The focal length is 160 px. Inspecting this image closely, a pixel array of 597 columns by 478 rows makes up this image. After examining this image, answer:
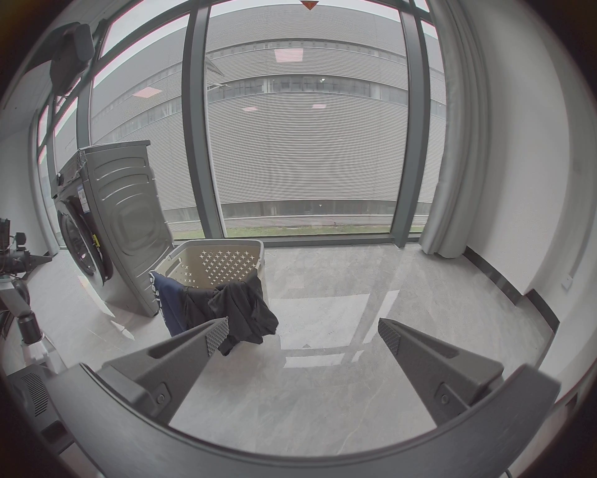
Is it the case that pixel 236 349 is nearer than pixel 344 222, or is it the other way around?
pixel 236 349

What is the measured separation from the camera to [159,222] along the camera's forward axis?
711 mm

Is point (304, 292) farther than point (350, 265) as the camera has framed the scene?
No

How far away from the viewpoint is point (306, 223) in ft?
4.109

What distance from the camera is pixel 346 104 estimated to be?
0.845 metres

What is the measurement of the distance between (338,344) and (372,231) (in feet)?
3.257

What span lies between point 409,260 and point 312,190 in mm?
876

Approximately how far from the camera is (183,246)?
23.50 inches

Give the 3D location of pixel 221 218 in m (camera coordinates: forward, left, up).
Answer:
(1.200, 0.614, 0.163)

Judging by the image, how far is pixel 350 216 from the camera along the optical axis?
1.235m

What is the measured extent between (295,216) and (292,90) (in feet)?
2.876

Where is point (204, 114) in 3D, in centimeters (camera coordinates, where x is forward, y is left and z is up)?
(82.1, 63.8, 83.7)

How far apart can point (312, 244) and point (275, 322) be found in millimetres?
815

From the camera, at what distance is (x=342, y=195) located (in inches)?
45.36

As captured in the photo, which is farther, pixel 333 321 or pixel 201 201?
pixel 201 201

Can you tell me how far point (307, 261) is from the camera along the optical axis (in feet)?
3.545

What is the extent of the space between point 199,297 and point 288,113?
109.5 centimetres

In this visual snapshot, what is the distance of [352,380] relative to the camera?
0.439 meters

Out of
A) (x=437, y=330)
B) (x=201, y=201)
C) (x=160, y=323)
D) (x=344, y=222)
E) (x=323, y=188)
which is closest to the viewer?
(x=437, y=330)

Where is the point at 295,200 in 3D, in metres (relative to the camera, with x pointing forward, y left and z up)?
(1.162, 0.026, 0.279)

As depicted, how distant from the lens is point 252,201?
3.774 feet

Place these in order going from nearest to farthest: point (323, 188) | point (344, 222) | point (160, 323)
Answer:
point (160, 323) → point (323, 188) → point (344, 222)

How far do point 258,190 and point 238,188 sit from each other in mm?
152
